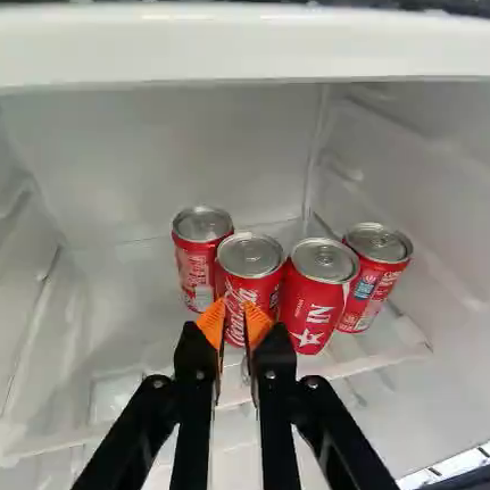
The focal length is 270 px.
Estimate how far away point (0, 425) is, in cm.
21.5
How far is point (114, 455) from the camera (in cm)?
9.4
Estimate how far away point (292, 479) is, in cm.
8.7
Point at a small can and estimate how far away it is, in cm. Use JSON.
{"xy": [384, 250], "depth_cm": 22.5}
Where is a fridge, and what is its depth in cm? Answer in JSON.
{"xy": [38, 138], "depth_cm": 29.9}
